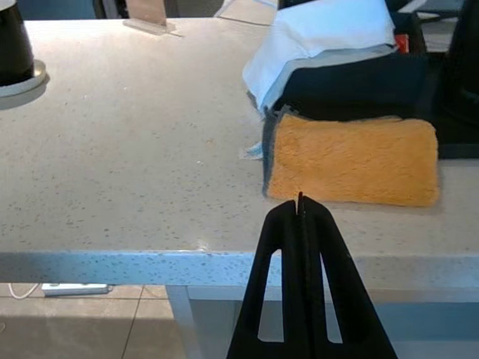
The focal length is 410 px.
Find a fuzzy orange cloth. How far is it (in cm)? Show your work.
Position in the image: (360, 161)
Opposite edges: (272, 154), (436, 163)
Size in pixels = √((436 - 272)² + (163 - 154)²) = 164 px
Real size ≈ 13.5 cm
Depth = focal length × real size / size in pixels = 410 × 13.5 / 164 = 33.8 cm
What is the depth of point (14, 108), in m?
0.456
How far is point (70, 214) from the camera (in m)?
0.327
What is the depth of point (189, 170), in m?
0.364
